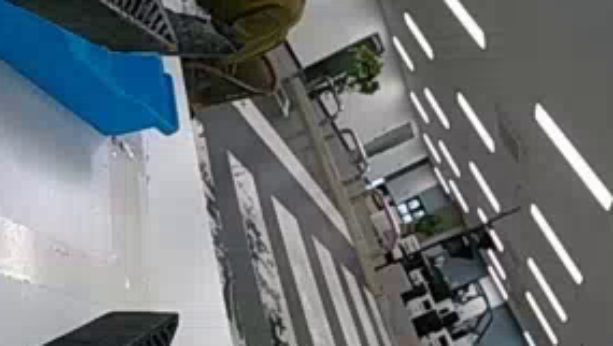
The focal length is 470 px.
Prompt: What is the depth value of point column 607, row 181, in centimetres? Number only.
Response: 386.7

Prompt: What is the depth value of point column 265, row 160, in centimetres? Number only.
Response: 447.6

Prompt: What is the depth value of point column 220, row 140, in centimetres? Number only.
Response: 349.6

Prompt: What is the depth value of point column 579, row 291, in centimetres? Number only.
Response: 595.7

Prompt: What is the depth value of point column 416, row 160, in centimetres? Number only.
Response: 806.9

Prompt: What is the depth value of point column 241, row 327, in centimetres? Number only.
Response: 241.5

